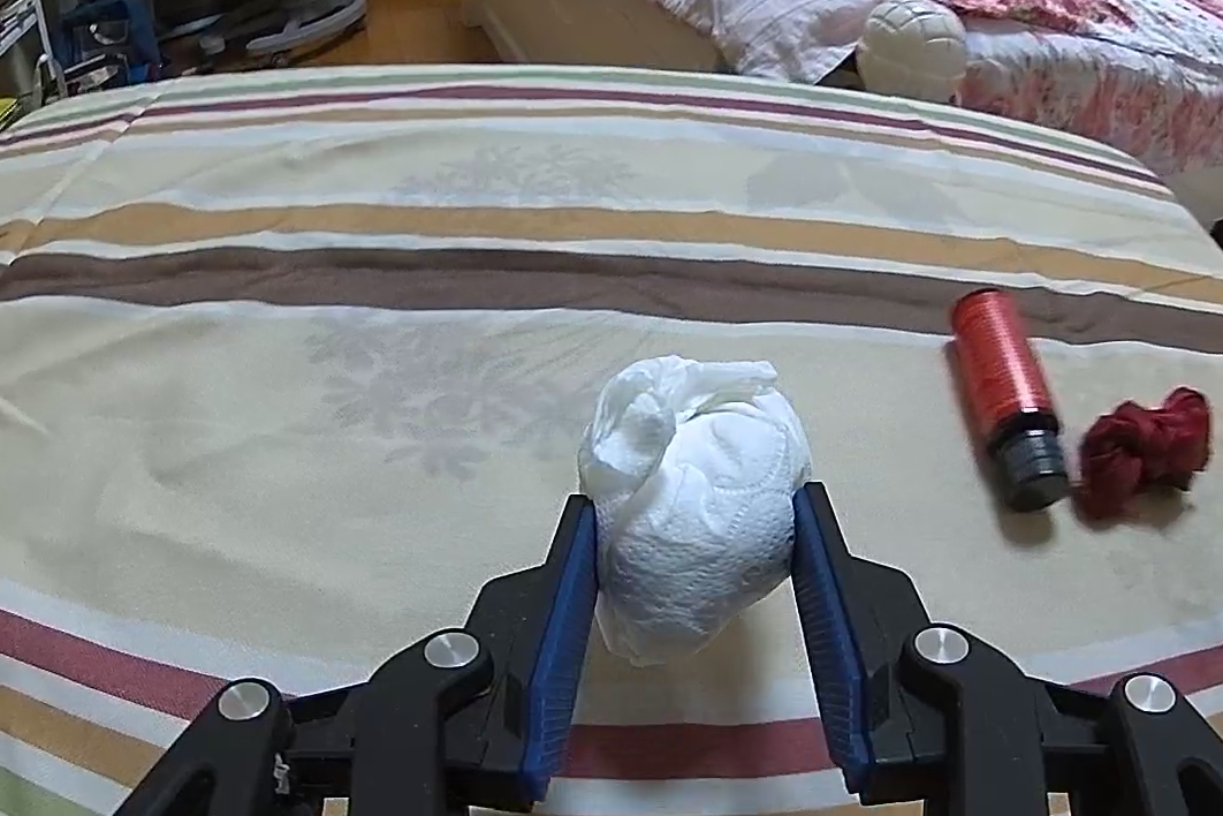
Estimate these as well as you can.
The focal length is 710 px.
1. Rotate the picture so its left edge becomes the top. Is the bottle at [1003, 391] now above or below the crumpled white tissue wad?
below
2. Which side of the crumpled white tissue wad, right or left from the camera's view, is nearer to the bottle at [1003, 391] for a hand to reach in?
right
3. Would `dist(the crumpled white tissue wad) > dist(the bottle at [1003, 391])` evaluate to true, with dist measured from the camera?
no
